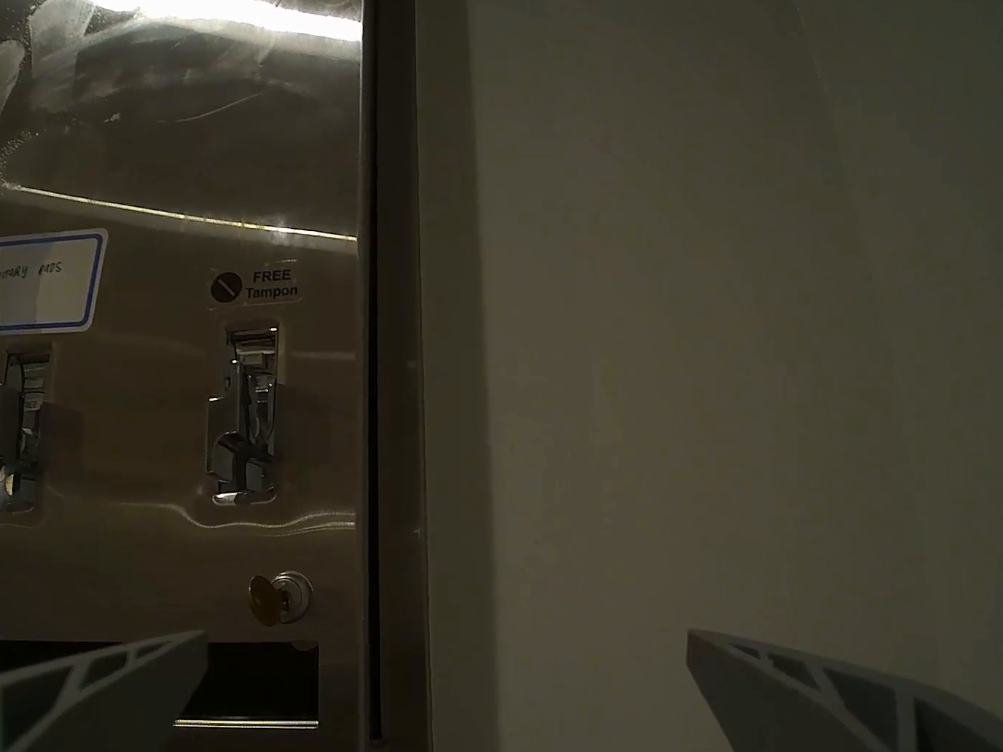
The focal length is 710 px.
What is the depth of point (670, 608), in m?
0.340
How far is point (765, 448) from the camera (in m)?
0.355
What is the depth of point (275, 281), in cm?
34.2
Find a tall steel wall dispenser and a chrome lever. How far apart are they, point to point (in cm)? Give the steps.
Tall steel wall dispenser: pixel (133, 414), depth ≈ 33.5 cm
Chrome lever: pixel (243, 419), depth ≈ 32.5 cm
Offset in the image plane ≈ 5.7 cm
Depth offset = 33.5 - 32.5 = 1.0 cm
Straight-line distance = √(offset in the image plane² + depth offset²) = √(5.7² + 1.0²) = 5.8 cm
